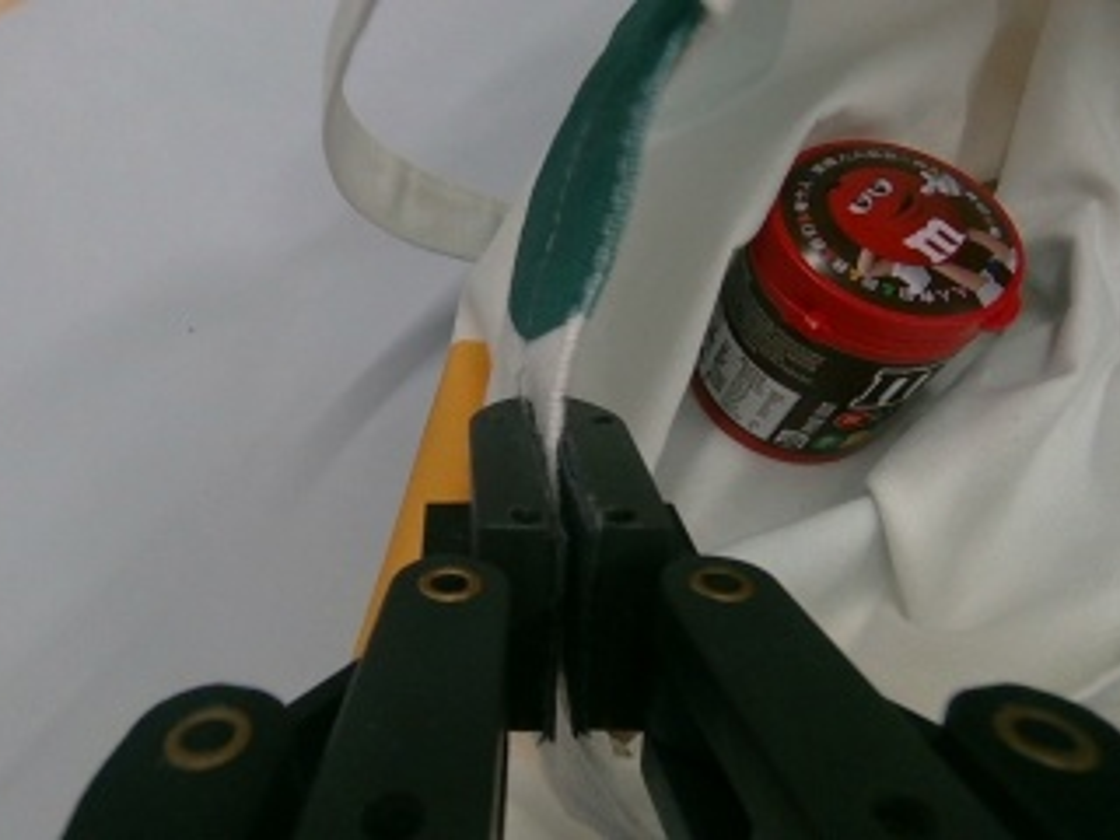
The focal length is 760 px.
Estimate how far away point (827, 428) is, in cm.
21.7
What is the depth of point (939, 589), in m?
0.17
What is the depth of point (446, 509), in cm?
9.6
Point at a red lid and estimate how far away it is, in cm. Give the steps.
Pixel: (887, 250)
Edges: (771, 211), (1021, 301)
Size in pixels = sqrt((1021 - 771)^2 + (301 - 211)^2) = 266 px
Actual size ≈ 6.3 cm
Depth = focal length * actual size / size in pixels = 760 * 6.3 / 266 = 18.0 cm
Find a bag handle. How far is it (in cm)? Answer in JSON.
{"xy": [439, 215], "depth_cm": 26.0}
